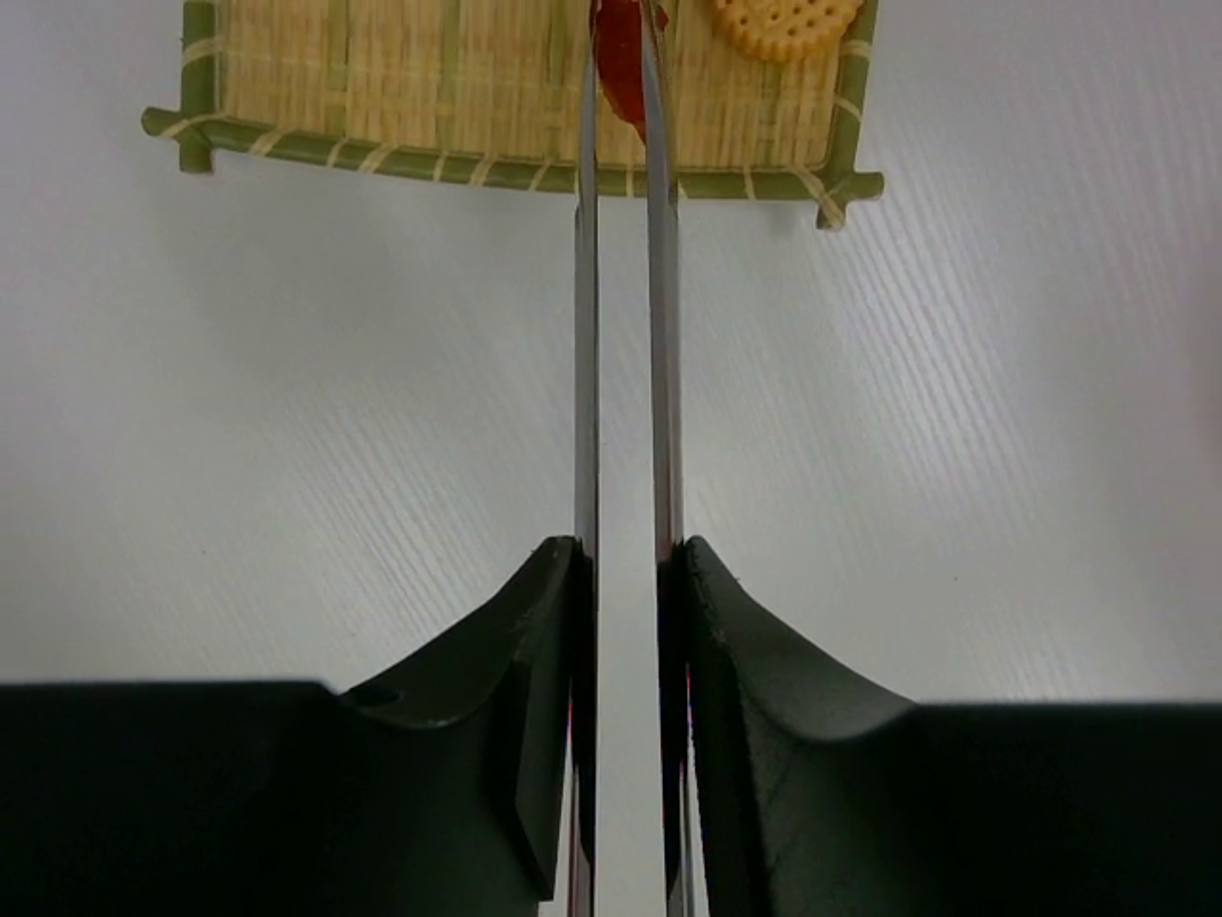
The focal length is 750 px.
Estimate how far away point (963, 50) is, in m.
0.24
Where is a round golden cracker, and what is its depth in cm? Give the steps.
Location: (770, 29)
Edges: (724, 31), (844, 31)
Apparent size = 844 - 724 = 120 px
Physical size: about 3.6 cm
Depth = focal length * physical size / apparent size = 750 * 3.6 / 120 = 22.5 cm
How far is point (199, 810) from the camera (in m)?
0.03
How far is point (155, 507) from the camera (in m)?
0.28
